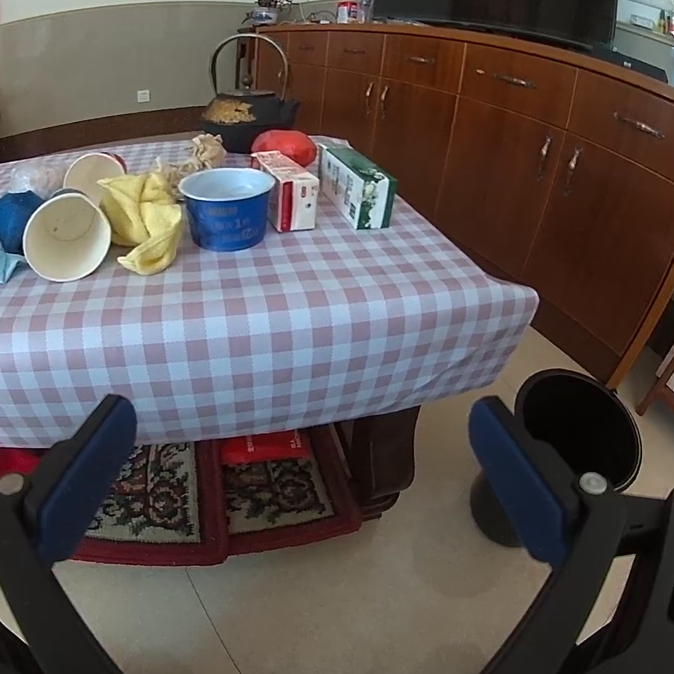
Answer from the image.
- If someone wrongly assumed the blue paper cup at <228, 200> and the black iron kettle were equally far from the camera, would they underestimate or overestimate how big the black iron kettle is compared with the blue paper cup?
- underestimate
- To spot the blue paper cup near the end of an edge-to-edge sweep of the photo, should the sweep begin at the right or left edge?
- right
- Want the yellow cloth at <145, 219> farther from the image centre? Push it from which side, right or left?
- right
